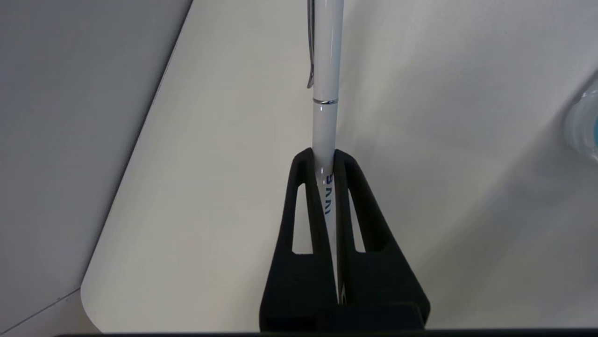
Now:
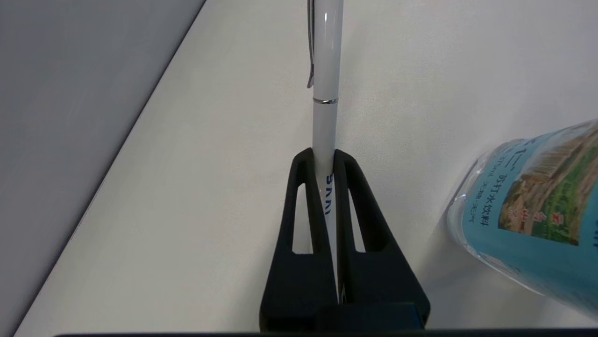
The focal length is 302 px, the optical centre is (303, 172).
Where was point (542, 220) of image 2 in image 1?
out of view
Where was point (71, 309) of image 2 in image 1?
[158, 173]
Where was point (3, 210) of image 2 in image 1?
[90, 72]
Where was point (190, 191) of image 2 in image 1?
[261, 65]
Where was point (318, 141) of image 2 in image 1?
moved
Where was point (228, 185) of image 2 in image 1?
[302, 59]
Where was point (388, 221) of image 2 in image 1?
[489, 112]
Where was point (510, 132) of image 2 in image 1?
out of view
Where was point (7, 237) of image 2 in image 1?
[98, 100]
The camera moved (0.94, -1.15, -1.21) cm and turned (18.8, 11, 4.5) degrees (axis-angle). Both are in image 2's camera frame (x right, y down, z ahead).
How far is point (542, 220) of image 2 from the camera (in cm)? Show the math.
Match in image 1: out of view, so can't triangulate
Estimated depth: about 9.3 cm
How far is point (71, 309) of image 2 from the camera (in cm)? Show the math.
Match in image 1: (158, 173)
Lens distortion: small
Corrected for the turn = (158, 173) rotated by (-18.8, -11, -4.5) degrees = (69, 300)
Disparity in y = 300 - 309 = -9 px, too small to triangulate
Estimated depth: about 18.1 cm
